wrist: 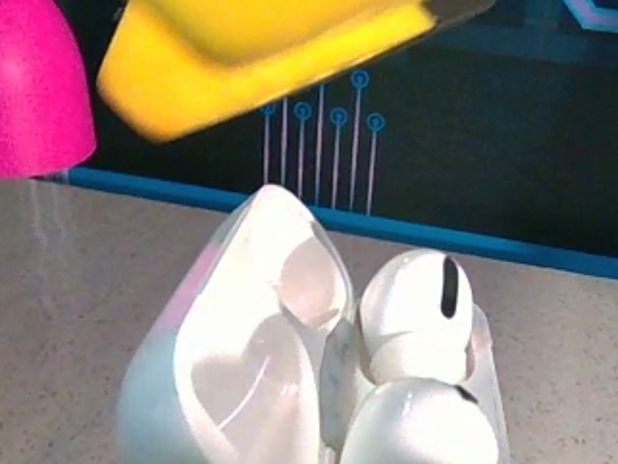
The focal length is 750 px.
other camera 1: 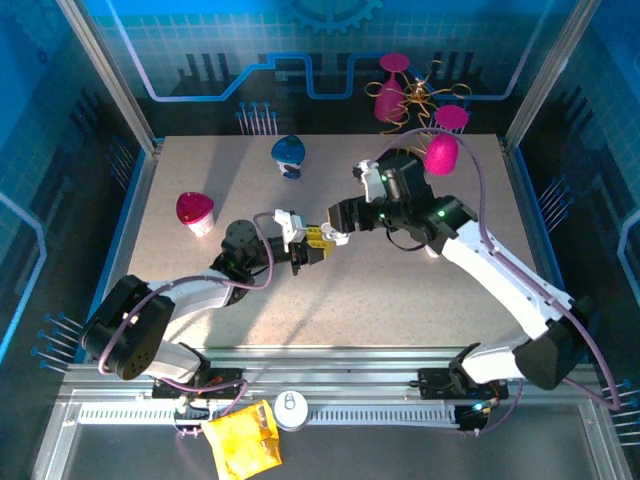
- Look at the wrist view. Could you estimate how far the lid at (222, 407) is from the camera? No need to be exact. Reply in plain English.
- The photo places the lid at (222, 407) at a depth of 7 cm.
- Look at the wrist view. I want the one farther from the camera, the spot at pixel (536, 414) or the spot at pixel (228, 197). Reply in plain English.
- Out of the spot at pixel (536, 414) and the spot at pixel (228, 197), the one further from the camera is the spot at pixel (228, 197).
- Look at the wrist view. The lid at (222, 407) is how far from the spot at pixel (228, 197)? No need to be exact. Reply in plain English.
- Taking depth into account, the spot at pixel (228, 197) and the lid at (222, 407) are 73 cm apart.
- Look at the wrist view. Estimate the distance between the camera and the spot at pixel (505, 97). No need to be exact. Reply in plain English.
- The distance from the camera to the spot at pixel (505, 97) is 67 cm.
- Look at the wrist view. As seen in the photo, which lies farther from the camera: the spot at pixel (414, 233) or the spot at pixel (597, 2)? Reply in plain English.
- Between the spot at pixel (597, 2) and the spot at pixel (414, 233), the one that lies farther from the camera is the spot at pixel (414, 233).
